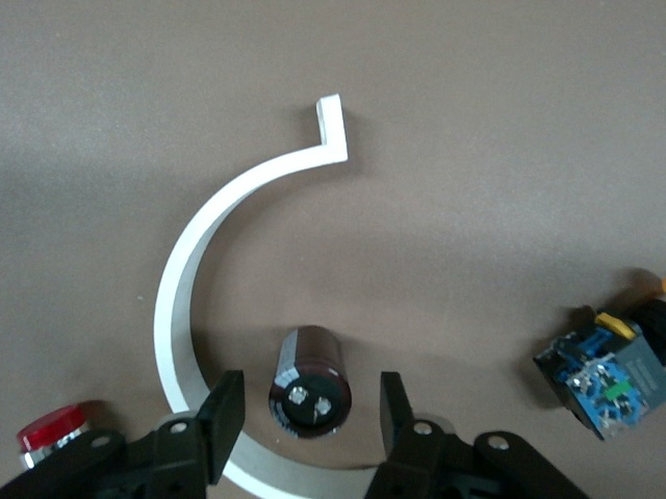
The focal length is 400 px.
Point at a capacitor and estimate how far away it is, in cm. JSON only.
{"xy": [310, 394], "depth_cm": 14.2}
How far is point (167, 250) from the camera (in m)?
0.18
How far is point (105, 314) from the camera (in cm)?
18.2
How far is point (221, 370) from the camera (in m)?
0.19
